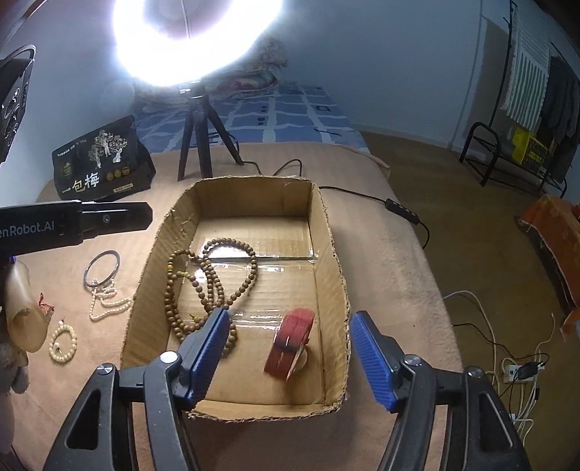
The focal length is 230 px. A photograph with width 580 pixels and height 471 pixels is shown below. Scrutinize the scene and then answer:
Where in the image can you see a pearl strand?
(105,304)

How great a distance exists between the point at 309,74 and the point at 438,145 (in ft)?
3.899

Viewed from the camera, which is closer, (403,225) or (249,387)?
(249,387)

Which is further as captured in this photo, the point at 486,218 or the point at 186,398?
the point at 486,218

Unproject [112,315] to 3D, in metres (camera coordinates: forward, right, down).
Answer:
(0.214, -0.218, 0.095)

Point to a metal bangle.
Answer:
(102,269)

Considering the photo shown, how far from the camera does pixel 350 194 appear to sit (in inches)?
15.43

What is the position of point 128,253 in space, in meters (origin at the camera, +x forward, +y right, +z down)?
(0.284, -0.238, 0.023)

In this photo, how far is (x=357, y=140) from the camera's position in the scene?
598mm

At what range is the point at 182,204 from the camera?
0.273 metres

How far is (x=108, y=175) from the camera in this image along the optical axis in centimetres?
34.8

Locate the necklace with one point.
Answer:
(210,287)

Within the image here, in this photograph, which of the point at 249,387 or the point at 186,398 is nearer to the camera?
the point at 186,398

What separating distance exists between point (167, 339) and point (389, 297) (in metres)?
0.250

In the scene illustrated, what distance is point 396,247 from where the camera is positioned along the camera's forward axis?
1.015ft

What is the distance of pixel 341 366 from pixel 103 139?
0.516 metres

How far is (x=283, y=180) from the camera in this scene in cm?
30.0

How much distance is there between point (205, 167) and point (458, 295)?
80.5 centimetres

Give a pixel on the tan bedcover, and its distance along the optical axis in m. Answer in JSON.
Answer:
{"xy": [381, 260], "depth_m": 0.291}

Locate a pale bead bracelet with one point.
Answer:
(63, 342)

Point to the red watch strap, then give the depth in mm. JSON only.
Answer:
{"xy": [290, 344], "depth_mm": 150}

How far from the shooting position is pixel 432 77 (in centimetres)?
117.7

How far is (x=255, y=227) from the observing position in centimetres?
31.4
